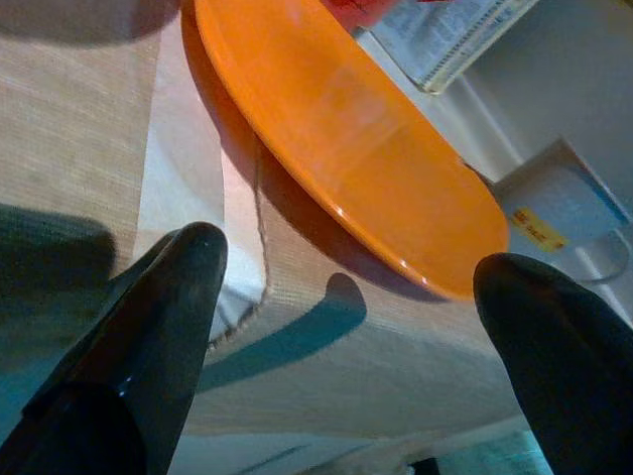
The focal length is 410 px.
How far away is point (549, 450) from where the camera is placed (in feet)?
0.24

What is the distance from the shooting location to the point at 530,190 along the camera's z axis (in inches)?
11.51

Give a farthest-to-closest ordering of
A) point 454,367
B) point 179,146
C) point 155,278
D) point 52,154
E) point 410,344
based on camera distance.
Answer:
point 454,367 > point 410,344 > point 179,146 > point 52,154 > point 155,278

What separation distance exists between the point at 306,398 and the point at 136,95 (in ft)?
0.55

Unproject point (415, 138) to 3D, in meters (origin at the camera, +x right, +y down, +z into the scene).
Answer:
(0.067, -0.066, 0.270)

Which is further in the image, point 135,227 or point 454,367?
point 454,367

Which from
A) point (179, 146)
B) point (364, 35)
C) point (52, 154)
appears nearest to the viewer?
point (52, 154)

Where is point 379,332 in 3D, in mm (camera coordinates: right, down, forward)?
(24, 36, 153)

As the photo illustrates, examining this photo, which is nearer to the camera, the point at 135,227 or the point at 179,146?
the point at 135,227

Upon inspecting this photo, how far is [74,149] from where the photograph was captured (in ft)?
0.32

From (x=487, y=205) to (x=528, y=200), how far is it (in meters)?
0.05

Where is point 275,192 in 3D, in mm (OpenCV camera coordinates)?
(-14, -16, 140)

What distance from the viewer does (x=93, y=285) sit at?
96 millimetres

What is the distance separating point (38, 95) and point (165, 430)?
8.5cm

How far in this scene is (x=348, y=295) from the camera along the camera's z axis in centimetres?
14.0

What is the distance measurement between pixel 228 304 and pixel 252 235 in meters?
0.02

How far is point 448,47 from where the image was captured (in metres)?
0.43

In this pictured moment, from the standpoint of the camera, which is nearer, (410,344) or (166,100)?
(166,100)

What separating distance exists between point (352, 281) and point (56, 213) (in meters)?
0.09

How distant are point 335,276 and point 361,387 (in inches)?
3.91

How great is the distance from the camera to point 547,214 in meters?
0.29

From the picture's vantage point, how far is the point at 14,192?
0.09 meters

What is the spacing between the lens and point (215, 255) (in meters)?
0.09
